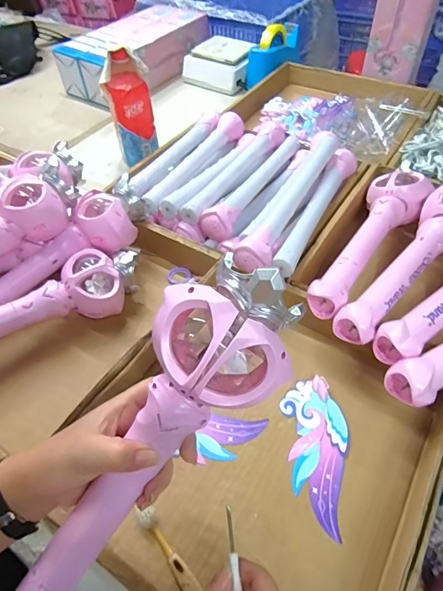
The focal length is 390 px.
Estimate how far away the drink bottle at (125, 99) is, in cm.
77.6
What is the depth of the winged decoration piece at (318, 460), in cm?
44.0
